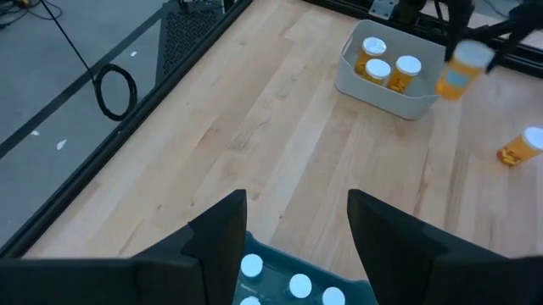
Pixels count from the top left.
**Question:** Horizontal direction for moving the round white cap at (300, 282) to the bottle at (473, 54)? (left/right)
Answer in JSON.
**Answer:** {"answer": "right"}

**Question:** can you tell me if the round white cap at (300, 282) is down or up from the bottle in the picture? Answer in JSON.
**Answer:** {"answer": "down"}

